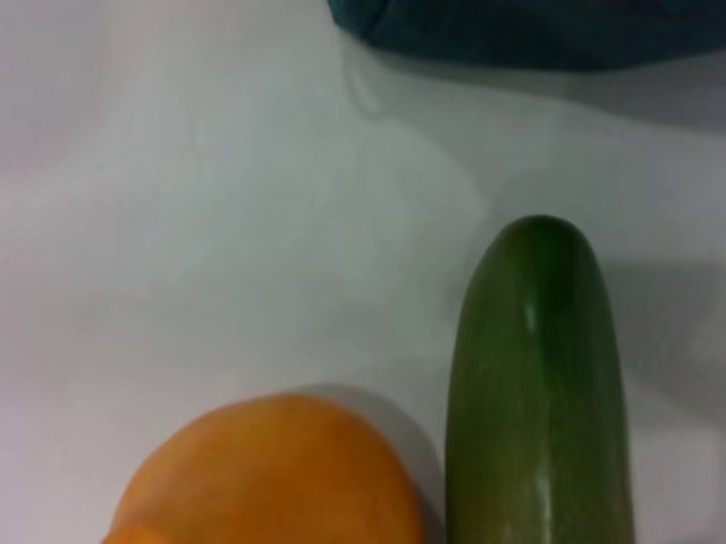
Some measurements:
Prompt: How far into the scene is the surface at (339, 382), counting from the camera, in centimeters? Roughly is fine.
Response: approximately 20 centimeters

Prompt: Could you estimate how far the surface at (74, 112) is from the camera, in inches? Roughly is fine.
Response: approximately 8 inches

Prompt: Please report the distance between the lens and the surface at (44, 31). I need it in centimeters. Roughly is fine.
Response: approximately 22 centimeters

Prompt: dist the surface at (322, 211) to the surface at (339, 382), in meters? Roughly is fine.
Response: approximately 0.05 meters

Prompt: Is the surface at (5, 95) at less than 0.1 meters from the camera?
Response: no

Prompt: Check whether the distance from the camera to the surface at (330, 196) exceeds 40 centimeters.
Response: no

